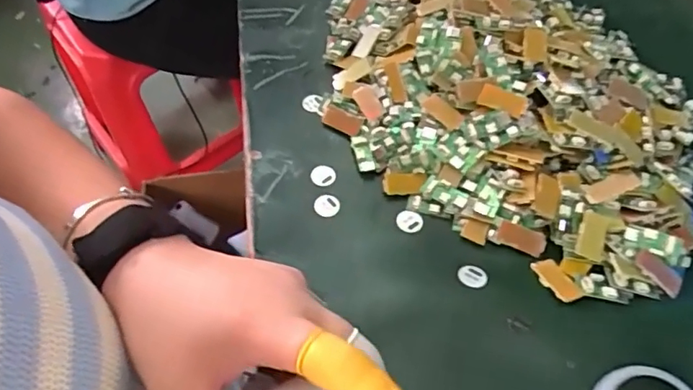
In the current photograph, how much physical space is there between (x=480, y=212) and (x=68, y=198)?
0.252 m

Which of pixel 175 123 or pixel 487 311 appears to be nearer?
pixel 487 311

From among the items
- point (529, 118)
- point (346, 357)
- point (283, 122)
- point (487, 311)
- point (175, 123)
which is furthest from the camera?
point (175, 123)

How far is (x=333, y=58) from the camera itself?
1.405 feet

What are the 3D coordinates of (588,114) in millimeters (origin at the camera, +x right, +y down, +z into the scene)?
(163, -55, 361)

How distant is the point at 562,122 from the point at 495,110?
44 mm

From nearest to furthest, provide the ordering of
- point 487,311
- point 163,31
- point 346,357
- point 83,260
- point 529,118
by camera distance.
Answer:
point 346,357 < point 83,260 < point 487,311 < point 529,118 < point 163,31

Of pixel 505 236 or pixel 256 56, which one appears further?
pixel 256 56

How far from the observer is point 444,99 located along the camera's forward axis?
0.377 metres

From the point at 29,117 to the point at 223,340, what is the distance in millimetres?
206

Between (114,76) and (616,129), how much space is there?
780 mm

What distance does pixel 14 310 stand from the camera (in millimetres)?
193

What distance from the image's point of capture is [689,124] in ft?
1.336

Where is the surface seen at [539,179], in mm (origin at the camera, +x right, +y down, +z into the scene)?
(126, -11, 352)

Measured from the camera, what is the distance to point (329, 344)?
0.208m

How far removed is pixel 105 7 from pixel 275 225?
545 mm

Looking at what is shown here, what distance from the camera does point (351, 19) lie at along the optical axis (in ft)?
1.466

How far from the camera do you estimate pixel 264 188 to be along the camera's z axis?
1.233ft

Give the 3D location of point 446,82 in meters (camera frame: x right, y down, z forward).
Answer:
(0.072, -0.081, 0.378)

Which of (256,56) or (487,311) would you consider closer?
(487,311)

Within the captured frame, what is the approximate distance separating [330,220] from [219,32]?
0.519 meters

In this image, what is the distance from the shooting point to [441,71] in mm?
379

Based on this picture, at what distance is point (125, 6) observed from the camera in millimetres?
710
